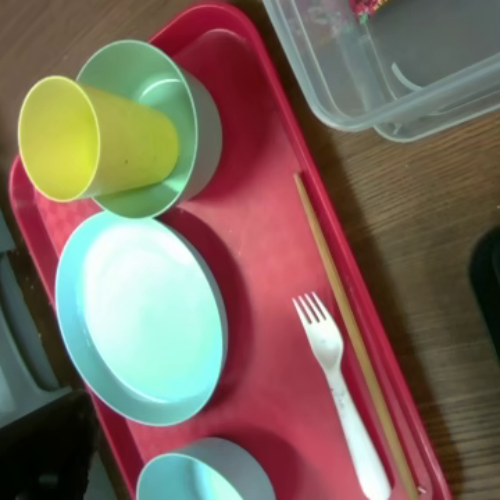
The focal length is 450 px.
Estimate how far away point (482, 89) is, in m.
0.249
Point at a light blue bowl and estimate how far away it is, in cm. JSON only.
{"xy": [185, 474], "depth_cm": 37.6}
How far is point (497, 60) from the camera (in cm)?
16.1
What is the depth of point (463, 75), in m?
0.166
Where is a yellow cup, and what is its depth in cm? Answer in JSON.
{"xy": [99, 140], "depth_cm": 26.2}
